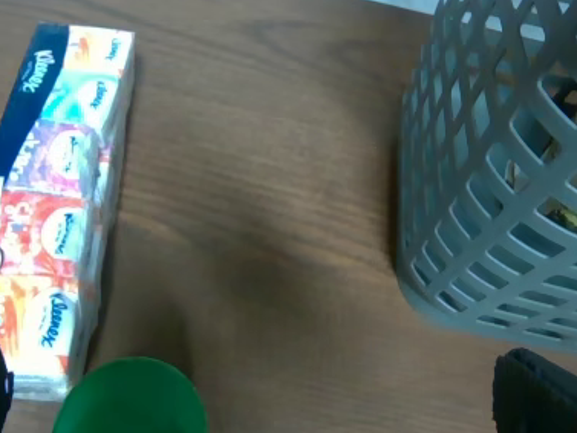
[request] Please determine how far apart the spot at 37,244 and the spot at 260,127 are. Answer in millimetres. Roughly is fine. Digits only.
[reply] 215
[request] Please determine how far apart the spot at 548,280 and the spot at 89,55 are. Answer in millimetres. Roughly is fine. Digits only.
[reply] 329
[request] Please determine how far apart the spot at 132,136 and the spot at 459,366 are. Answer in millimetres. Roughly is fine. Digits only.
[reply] 297
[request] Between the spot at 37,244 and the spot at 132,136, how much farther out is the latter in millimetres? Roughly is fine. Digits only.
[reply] 122
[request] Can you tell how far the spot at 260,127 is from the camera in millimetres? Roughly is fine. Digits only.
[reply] 426
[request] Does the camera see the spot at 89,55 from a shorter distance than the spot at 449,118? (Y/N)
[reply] N
